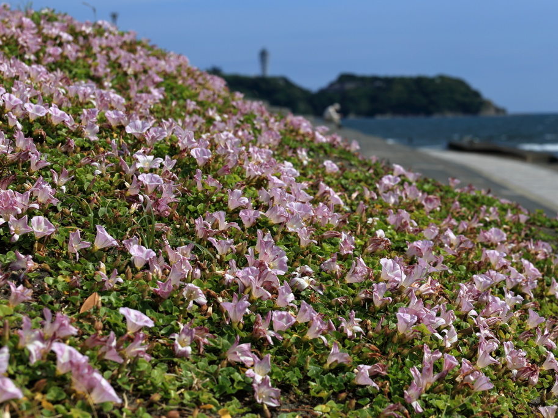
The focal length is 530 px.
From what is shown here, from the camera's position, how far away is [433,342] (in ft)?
10.3

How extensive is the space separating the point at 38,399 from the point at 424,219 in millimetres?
3892

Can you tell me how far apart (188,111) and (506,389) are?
458cm

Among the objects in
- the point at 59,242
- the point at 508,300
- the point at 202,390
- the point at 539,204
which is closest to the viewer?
the point at 202,390

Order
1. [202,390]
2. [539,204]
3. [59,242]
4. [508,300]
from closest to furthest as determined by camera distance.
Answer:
[202,390] < [59,242] < [508,300] < [539,204]

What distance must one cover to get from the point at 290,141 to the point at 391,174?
1.33 m

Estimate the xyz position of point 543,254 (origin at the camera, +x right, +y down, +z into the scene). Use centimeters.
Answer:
(277, 48, 547)

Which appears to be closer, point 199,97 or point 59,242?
point 59,242

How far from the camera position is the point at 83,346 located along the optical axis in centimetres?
248

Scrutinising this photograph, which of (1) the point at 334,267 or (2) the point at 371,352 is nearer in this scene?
(2) the point at 371,352

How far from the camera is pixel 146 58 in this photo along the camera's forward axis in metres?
8.12

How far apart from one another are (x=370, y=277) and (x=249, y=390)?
1.24 meters

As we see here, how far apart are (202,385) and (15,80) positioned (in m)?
3.61

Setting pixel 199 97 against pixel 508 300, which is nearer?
pixel 508 300

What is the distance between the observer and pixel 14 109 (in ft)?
13.6

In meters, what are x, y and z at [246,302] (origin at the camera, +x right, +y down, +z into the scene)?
(-0.18, 0.51, 2.85)

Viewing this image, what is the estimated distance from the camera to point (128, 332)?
2.63 m

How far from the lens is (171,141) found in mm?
4619

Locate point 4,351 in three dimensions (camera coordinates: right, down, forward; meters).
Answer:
(-1.09, 0.57, 2.12)

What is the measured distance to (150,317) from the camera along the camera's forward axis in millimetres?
2845

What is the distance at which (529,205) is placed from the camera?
388 inches

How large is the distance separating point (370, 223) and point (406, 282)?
3.90 feet

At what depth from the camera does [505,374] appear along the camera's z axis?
3.26m
